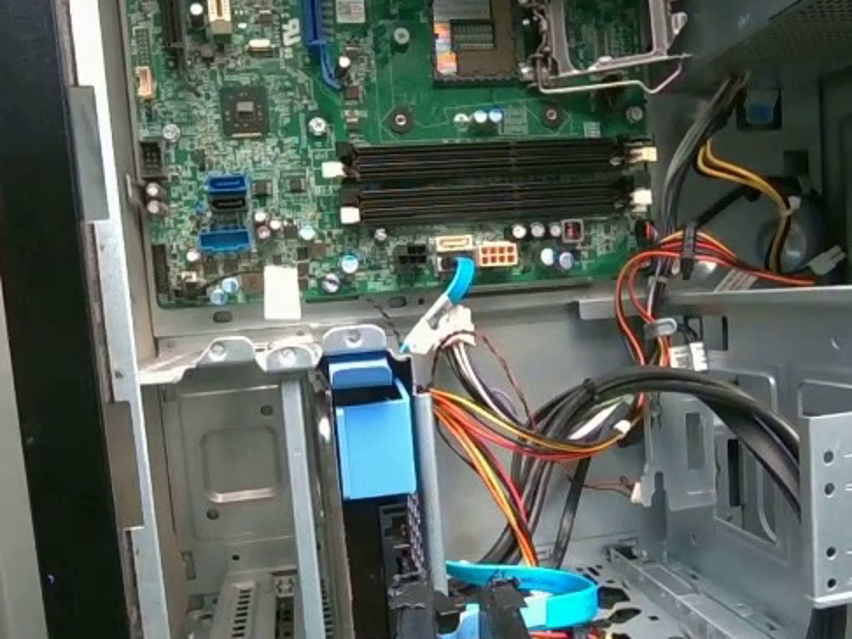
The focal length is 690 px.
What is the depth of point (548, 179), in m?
0.34
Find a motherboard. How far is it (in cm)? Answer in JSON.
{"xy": [349, 126], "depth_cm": 32.8}
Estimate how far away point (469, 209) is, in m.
0.34
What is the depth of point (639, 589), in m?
0.34
